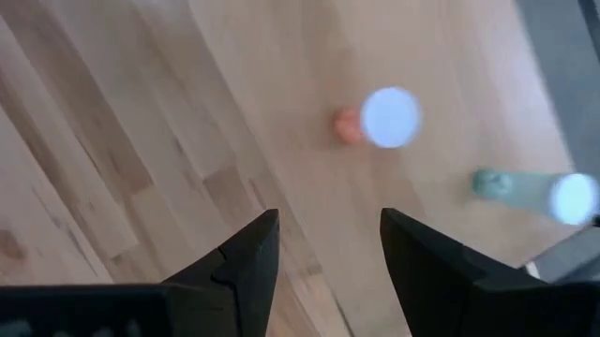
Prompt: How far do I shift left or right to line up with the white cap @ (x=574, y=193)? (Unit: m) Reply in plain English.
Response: The off-center distance of the white cap @ (x=574, y=193) from the gripper centerline is 0.123 meters right.

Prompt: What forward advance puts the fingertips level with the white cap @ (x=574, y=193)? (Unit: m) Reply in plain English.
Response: The forward offset of the white cap @ (x=574, y=193) from the gripper's fingertips along the tool axis is 0.040 meters.

